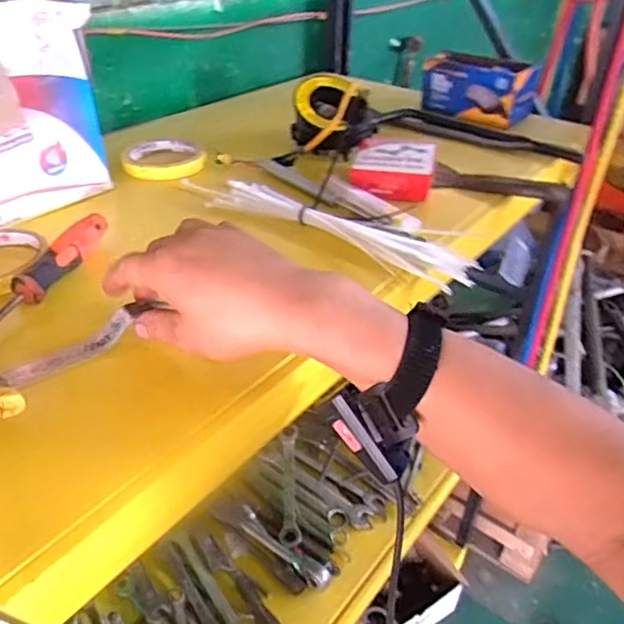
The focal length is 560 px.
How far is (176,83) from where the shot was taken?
83.8 cm

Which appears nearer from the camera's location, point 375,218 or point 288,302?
point 288,302

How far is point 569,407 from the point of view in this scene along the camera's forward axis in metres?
0.32

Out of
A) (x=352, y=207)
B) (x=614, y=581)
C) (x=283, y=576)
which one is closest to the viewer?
(x=614, y=581)

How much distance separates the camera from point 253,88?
93.3 centimetres

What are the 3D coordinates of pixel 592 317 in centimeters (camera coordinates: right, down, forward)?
(73.7, 1.5, 147.4)

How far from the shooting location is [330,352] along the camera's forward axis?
314 mm

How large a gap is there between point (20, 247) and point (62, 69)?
16.5 centimetres

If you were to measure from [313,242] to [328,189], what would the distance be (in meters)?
0.09

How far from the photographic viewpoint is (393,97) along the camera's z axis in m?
0.85

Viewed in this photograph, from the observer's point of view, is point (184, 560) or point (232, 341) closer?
point (232, 341)

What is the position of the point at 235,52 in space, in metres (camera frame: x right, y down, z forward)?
(-0.119, -0.402, 0.870)

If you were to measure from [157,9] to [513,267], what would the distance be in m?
1.12

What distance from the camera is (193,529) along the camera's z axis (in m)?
0.84

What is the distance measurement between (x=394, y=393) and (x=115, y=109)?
2.103ft

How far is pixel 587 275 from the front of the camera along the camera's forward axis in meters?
1.67

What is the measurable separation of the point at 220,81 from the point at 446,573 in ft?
3.68

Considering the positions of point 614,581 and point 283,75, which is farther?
point 283,75

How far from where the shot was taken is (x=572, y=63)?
34.63 inches

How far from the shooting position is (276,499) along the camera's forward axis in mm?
885

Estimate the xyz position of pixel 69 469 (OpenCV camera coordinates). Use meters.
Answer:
(-0.137, 0.089, 0.316)

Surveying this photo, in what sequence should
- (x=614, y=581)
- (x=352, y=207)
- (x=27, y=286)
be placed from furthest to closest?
(x=352, y=207)
(x=27, y=286)
(x=614, y=581)

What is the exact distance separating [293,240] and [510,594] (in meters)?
1.41
